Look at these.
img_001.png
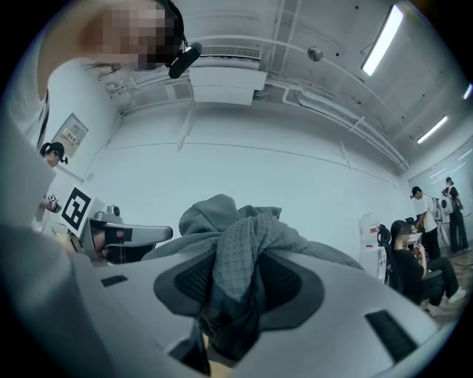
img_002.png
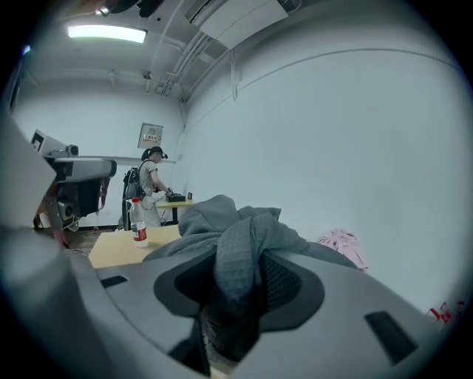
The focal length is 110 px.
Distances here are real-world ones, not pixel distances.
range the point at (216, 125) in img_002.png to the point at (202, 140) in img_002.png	36 cm
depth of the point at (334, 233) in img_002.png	42 cm
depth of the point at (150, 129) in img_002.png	181 cm
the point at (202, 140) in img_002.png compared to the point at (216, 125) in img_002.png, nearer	the point at (216, 125) in img_002.png
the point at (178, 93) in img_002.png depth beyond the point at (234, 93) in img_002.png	80 cm
